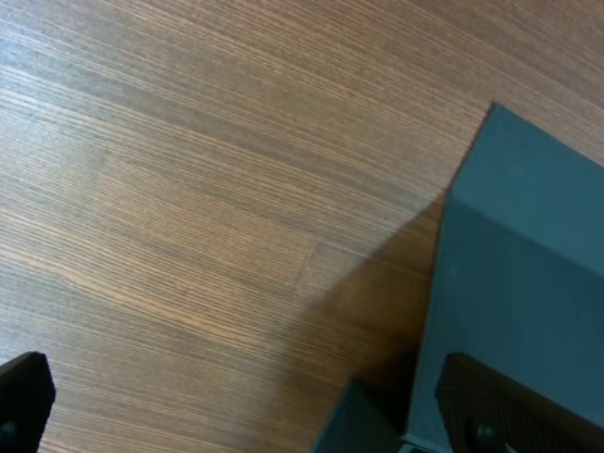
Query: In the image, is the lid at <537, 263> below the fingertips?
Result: no
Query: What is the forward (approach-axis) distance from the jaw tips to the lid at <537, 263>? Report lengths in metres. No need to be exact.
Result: 0.21
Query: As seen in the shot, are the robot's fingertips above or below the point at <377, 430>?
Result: above
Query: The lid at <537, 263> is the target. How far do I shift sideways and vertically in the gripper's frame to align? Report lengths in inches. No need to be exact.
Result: right 9; down 4
